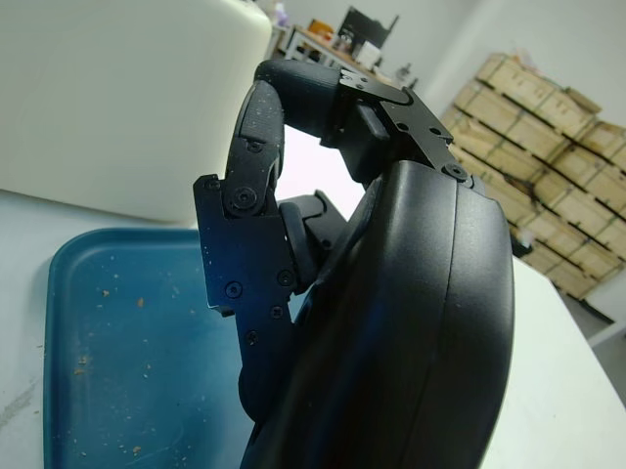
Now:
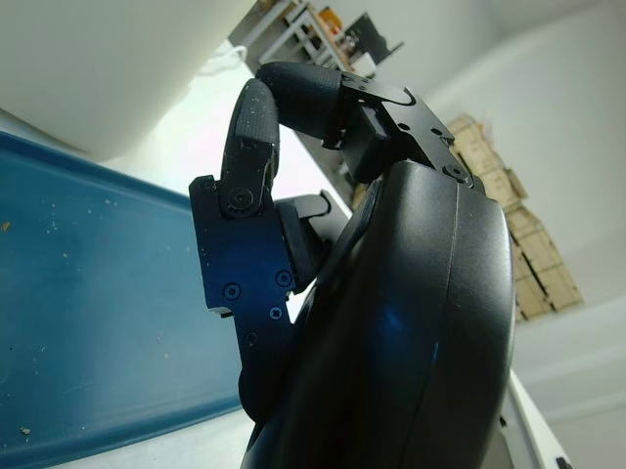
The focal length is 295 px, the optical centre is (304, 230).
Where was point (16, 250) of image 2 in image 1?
[151, 318]
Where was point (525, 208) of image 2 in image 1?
[604, 122]
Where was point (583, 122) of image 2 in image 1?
[625, 9]
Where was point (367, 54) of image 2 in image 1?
[367, 43]
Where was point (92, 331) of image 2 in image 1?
[231, 370]
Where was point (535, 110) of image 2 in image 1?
[569, 17]
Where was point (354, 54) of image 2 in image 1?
[354, 48]
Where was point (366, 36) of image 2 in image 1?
[359, 27]
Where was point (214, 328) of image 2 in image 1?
hidden
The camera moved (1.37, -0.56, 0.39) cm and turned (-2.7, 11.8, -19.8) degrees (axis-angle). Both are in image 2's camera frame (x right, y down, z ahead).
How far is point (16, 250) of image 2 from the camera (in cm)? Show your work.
Match in image 1: (151, 318)
Lens distortion: too large to triangulate
Depth ~ 15.5 cm
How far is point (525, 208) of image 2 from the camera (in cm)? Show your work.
Match in image 1: (604, 122)
Lens distortion: too large to triangulate
Depth ~ 274.7 cm
